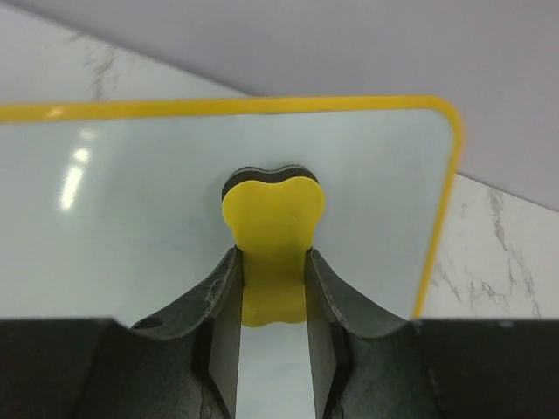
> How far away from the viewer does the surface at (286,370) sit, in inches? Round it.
The camera is 8 inches from the surface at (286,370).
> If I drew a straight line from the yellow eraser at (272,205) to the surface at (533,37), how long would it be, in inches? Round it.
The distance is about 15 inches.
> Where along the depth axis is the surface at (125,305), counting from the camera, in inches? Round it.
It's about 7 inches away.
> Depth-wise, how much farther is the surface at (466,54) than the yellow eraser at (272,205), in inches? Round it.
Close to 8 inches.
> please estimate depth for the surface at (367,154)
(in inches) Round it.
Estimated at 6 inches.
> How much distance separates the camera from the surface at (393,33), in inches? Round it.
That's 13 inches.
